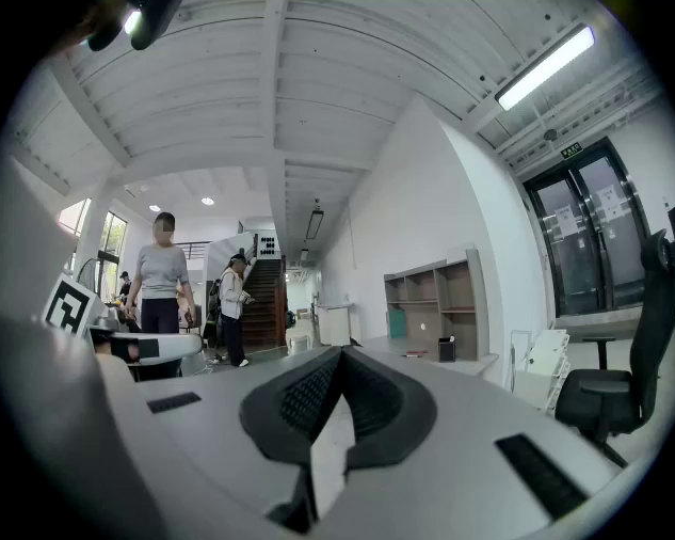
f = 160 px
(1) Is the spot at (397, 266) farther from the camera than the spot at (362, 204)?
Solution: nope
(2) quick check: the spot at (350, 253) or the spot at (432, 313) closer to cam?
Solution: the spot at (432, 313)
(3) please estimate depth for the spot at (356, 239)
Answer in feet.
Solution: 8.1 feet
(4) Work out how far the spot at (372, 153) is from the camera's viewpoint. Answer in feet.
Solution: 5.8 feet
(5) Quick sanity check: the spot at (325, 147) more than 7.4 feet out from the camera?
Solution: nope
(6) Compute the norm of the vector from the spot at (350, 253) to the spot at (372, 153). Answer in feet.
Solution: 5.2 feet
